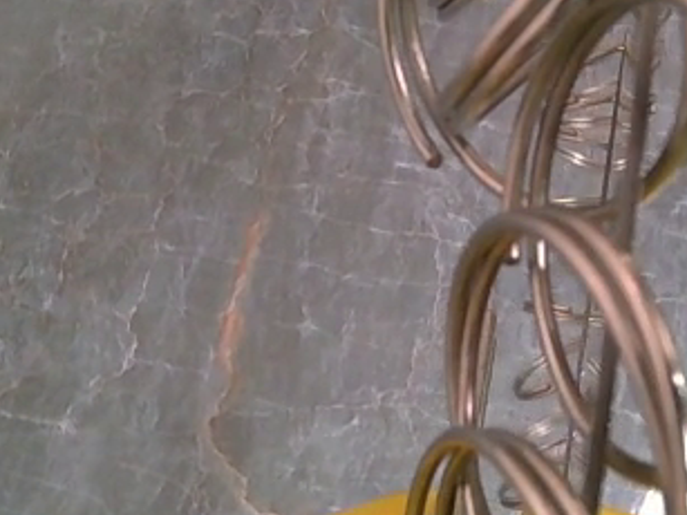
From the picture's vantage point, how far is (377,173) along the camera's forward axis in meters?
0.318

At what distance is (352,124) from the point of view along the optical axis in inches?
12.71

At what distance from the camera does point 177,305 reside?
29.9 centimetres

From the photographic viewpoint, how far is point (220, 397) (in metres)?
0.291

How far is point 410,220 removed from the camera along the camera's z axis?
0.313m

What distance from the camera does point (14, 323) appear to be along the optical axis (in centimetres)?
29.4

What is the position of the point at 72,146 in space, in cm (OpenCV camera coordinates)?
(-9.1, -3.8, 31.3)

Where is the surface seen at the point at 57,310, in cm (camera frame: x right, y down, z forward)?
(-9.0, 1.6, 29.6)

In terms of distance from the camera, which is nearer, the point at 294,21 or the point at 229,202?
the point at 229,202

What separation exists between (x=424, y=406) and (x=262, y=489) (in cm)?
5.7

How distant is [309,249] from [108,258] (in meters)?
0.065

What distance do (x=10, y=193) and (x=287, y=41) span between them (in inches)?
4.29

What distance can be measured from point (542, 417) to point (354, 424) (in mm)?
63

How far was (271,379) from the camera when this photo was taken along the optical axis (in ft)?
0.964

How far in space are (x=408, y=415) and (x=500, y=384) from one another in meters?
0.033

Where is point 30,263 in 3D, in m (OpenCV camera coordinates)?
(-0.100, 0.001, 0.300)

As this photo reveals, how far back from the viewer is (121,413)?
0.945 ft

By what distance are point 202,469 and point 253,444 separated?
0.055ft

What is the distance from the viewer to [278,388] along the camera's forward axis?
0.962 ft
